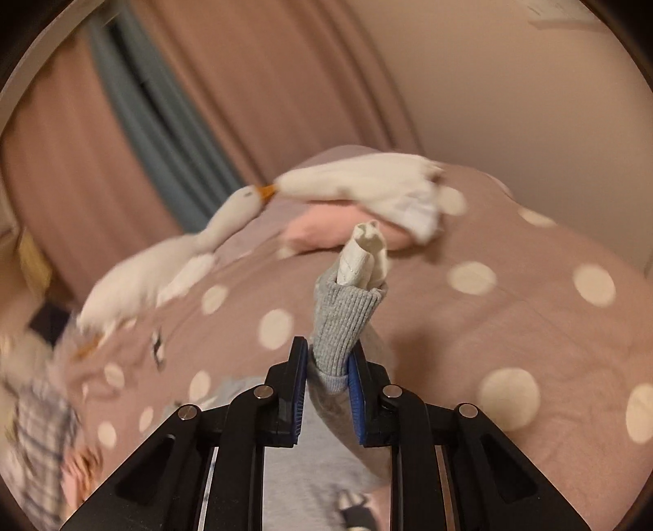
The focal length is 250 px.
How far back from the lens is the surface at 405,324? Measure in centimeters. approx. 32.8 cm
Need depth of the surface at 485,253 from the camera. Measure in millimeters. approx. 339 mm
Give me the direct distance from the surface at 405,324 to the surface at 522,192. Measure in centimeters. approx. 85.0 cm
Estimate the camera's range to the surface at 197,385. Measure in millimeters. approx. 429 mm
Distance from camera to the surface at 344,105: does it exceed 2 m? no
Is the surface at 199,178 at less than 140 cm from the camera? yes
